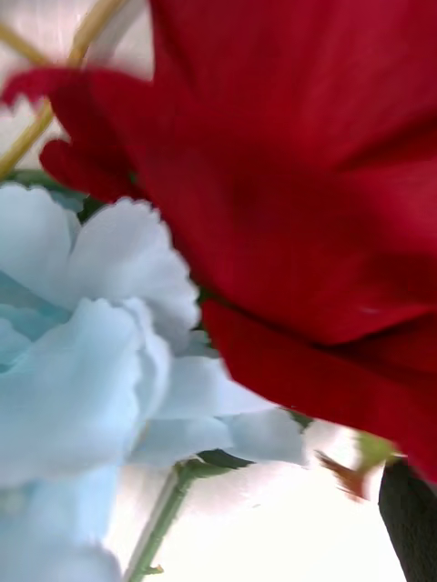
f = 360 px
### From the camera's viewpoint, is the spot at pixel [317, 510] closer in than the spot at pixel [45, 129]?
no

### Tell me the distance between the camera and the spot at pixel [322, 496]. I need it in centimeters.
13.7

### From the viewpoint of this shot, is the spot at pixel [350, 516] under 20 cm away?
yes

### Determine the distance from the spot at pixel [188, 468] to the spot at pixel [350, 516]. I need it in centimeters.
6.7

### Find the depth of the spot at pixel [329, 551]. I need it in centimeters.
14.8

